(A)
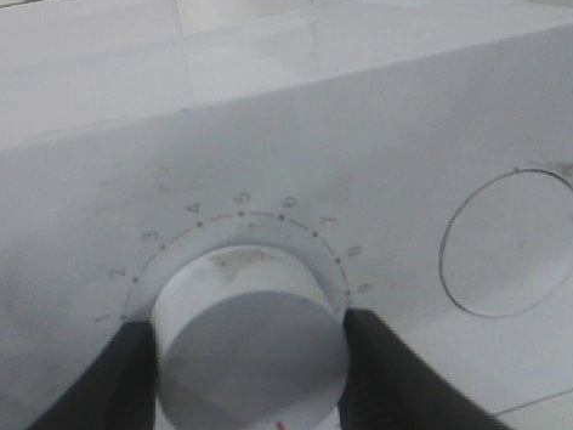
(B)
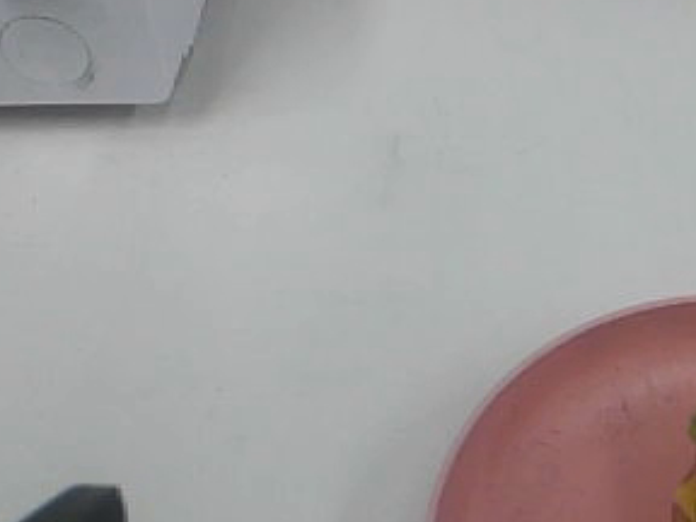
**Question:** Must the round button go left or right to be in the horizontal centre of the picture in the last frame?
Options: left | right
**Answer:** right

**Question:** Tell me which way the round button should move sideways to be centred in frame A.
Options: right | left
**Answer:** left

